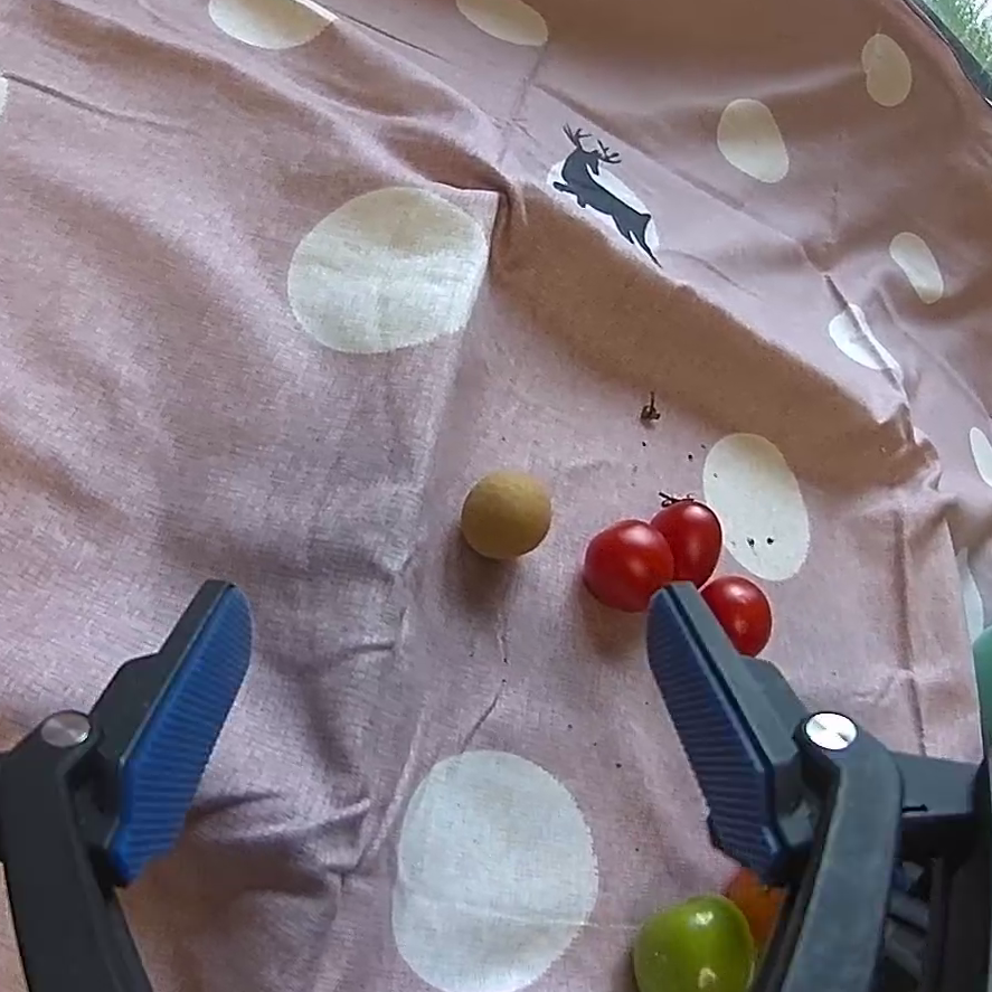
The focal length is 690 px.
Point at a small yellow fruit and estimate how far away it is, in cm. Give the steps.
Location: (508, 511)
Edge pixels: (461, 515), (550, 515)
Size in pixels = 550 - 461 = 89 px
Real size ≈ 2.6 cm
Distance from the camera = focal length × real size / size in pixels = 690 × 2.6 / 89 = 20.2 cm
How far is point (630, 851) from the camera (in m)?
0.167
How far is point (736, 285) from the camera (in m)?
0.355
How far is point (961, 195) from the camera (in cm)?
48.8
